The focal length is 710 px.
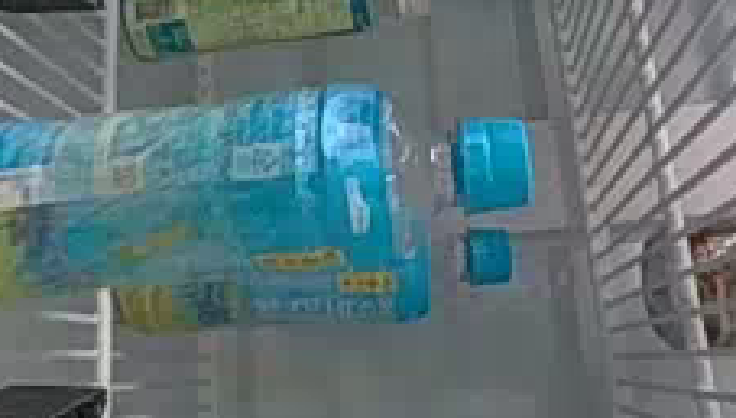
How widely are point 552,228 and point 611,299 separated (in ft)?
0.213

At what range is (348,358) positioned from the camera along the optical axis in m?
0.522

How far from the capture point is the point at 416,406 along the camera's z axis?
0.510 metres

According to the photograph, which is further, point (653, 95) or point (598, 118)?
point (598, 118)

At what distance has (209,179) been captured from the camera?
8.47 inches

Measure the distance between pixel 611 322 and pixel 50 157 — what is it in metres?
0.383

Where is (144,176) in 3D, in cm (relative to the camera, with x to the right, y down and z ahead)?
(-7.0, -1.0, 21.9)

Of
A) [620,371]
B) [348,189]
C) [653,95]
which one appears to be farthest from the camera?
[620,371]

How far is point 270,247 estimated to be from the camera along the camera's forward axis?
221mm

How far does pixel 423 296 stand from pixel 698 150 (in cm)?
27.1

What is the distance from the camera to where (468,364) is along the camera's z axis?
51.2 centimetres

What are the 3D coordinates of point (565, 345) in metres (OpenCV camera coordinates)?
(0.141, 0.097, 0.507)

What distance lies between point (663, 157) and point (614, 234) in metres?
0.163

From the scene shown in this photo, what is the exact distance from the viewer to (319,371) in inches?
20.56

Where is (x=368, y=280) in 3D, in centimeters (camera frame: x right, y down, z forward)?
(0.0, 3.5, 34.9)

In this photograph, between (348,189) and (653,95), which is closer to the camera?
(348,189)

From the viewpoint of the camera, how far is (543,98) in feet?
1.794

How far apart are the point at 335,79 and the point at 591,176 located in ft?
0.709

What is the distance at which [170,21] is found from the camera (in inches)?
15.82

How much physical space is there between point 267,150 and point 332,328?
0.331 metres

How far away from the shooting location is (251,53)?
1.871 feet

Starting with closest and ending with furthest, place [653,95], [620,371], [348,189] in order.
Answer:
[348,189], [653,95], [620,371]

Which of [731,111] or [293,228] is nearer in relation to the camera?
[293,228]
